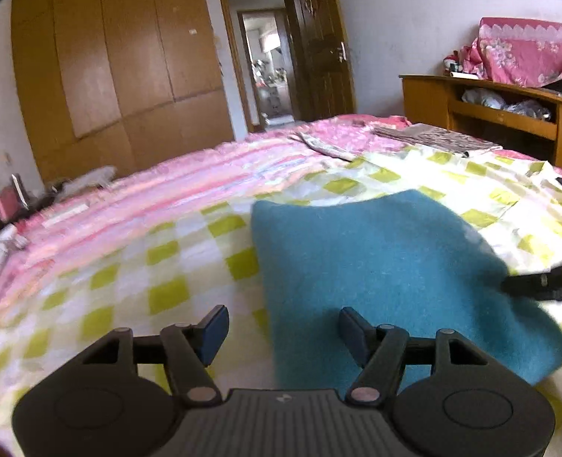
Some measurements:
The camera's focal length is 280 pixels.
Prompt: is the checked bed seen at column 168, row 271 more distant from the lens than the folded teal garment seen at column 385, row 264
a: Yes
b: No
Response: a: Yes

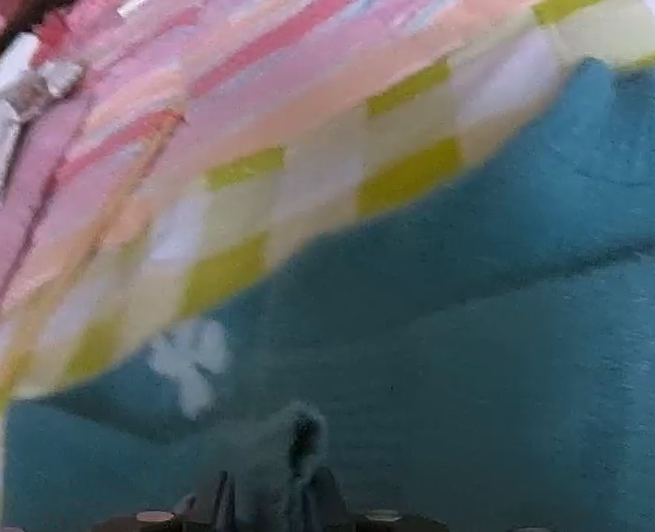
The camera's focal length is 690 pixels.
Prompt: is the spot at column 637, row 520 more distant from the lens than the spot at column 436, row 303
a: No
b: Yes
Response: a: No

